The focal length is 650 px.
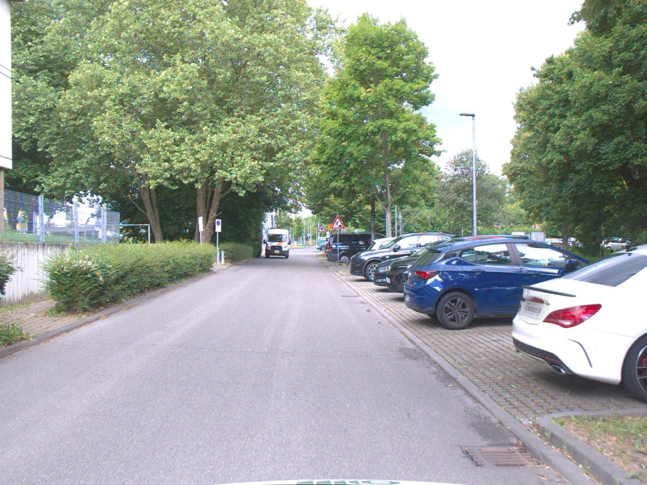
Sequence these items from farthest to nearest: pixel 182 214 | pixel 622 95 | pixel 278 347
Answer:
pixel 182 214 > pixel 622 95 > pixel 278 347

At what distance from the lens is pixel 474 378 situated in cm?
749

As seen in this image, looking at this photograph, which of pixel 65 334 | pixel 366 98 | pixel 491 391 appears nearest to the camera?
pixel 491 391

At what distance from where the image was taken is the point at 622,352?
601cm

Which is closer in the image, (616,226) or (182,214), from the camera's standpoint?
(616,226)

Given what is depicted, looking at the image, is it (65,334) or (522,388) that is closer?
(522,388)

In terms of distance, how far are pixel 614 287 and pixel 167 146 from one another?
32.0 metres

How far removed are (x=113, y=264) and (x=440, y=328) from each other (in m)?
6.80

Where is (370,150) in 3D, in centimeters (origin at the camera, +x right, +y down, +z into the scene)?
(246, -459, 3419)

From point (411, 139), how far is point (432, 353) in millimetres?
19171

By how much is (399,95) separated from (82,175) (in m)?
23.0

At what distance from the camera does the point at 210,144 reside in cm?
3529

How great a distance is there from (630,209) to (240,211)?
28.5 m

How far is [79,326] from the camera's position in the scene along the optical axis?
11.3m

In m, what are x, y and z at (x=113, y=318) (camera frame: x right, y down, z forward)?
(-4.19, 1.44, 12.95)

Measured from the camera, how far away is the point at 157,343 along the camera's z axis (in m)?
9.87

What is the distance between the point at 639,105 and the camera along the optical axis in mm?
22547

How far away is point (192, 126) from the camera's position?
140ft

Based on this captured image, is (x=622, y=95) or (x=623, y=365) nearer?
(x=623, y=365)

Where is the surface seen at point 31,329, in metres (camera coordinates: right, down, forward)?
(-4.90, 1.39, 10.90)

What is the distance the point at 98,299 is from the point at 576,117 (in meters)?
23.4

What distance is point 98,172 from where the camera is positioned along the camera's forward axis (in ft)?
144

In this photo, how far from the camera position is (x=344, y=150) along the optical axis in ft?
93.9
